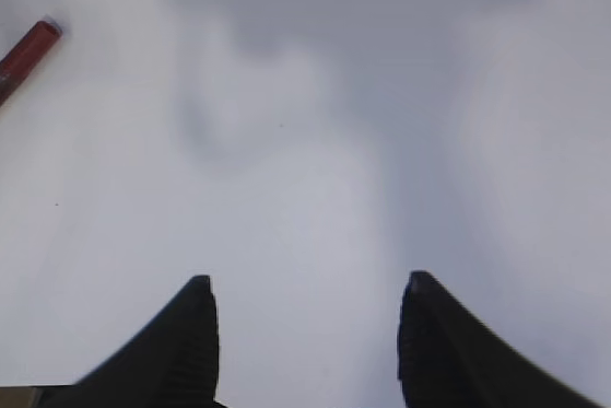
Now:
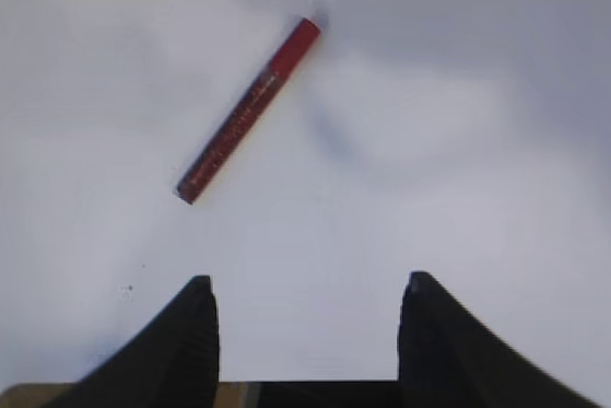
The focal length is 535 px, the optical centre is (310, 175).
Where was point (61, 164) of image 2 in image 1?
out of view
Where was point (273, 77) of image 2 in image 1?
[1, 77]
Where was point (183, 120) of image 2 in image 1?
out of view
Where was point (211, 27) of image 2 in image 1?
out of view
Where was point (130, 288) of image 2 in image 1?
out of view
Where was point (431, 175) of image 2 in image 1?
[172, 190]
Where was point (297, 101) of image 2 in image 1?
[36, 104]
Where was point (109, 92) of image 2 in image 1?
out of view
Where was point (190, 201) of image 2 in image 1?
out of view
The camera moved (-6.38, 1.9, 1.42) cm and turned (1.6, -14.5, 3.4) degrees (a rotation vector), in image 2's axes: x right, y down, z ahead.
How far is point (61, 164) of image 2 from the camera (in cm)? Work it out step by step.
Match in image 1: out of view, so can't triangulate
Estimated depth ≈ 35.7 cm
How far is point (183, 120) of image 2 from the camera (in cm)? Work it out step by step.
Match in image 1: out of view, so can't triangulate
Estimated depth ≈ 32.6 cm
